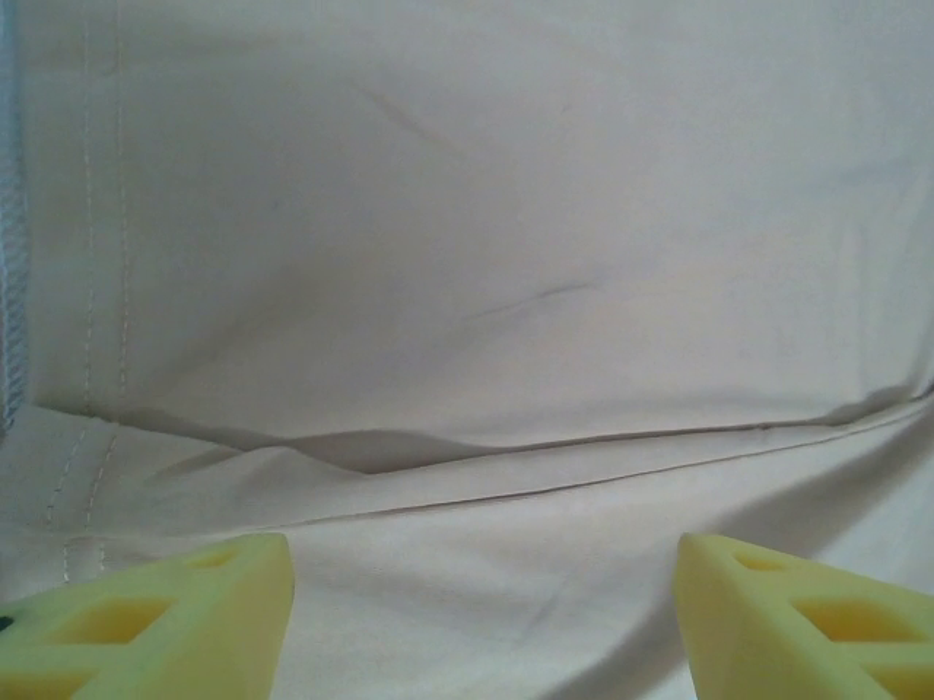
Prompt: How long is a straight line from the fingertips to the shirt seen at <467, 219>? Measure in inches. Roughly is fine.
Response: About 4 in.

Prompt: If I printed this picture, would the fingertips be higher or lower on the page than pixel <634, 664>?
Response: Higher.

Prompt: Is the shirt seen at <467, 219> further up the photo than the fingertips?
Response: Yes.

